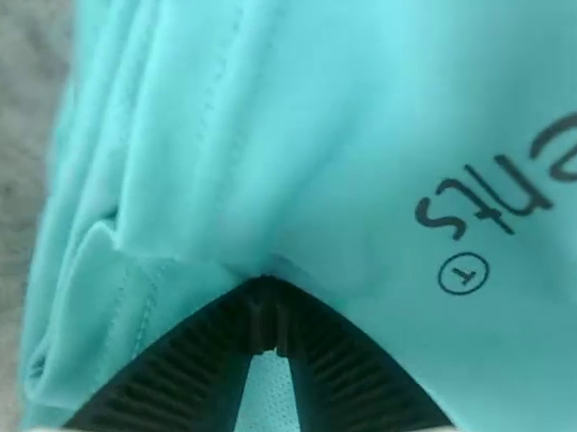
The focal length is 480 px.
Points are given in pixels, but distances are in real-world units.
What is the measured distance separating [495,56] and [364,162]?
33 mm

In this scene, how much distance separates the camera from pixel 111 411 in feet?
0.27

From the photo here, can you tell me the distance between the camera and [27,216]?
116 millimetres

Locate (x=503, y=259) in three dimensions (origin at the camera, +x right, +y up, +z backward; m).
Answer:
(0.052, -0.011, -0.115)

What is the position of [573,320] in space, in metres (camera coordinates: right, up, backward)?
(0.073, -0.027, -0.122)

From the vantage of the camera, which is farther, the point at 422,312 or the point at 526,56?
the point at 422,312

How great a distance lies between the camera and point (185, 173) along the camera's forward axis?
0.340ft

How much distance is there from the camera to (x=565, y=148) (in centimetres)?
10.1

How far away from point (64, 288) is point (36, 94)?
0.04 m

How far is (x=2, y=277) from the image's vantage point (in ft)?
0.41

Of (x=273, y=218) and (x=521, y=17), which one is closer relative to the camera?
(x=521, y=17)

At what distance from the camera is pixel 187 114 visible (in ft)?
0.32

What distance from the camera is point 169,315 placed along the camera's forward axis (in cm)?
12.2

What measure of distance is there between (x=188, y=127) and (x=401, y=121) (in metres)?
0.04

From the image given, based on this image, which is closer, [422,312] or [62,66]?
[62,66]

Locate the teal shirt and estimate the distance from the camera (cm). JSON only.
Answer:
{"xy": [360, 118], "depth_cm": 10.0}

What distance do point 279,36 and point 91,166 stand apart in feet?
0.16

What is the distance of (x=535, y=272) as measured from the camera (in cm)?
11.6
